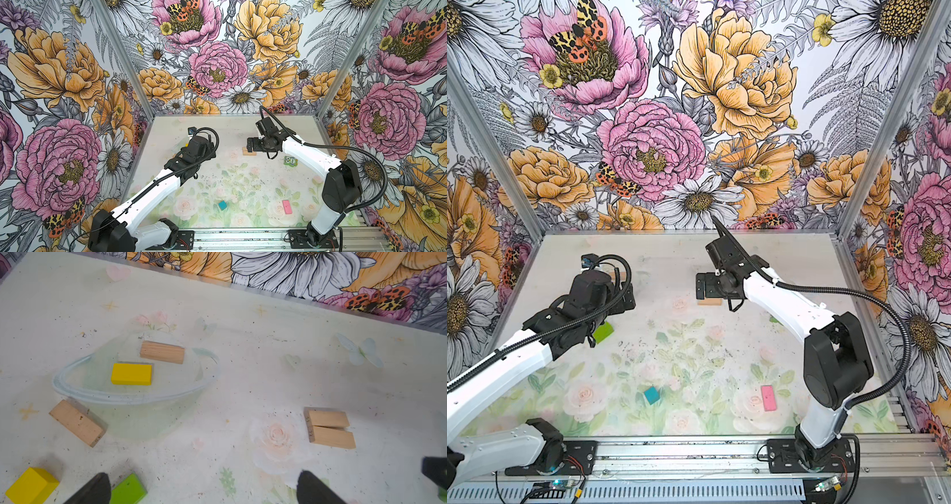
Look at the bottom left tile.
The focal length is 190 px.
**my fingertips and the yellow cube at column 30, row 488, less than 40 cm apart?**
yep

**How big is the sideways gap from the hand to the green block at column 124, row 498, and which way? Measure in cm.**
left by 9.3

**Looking down from my wrist, is the yellow bar at column 131, row 374 off to my left?**
yep

**How far should I advance the hand so its fingertips are level with the green block at column 124, row 498? Measure in cm. Number only.**
8.2

**how far away is the yellow bar at column 131, row 374 from the camera in this shot
Measure in cm. Number only.**
31.4

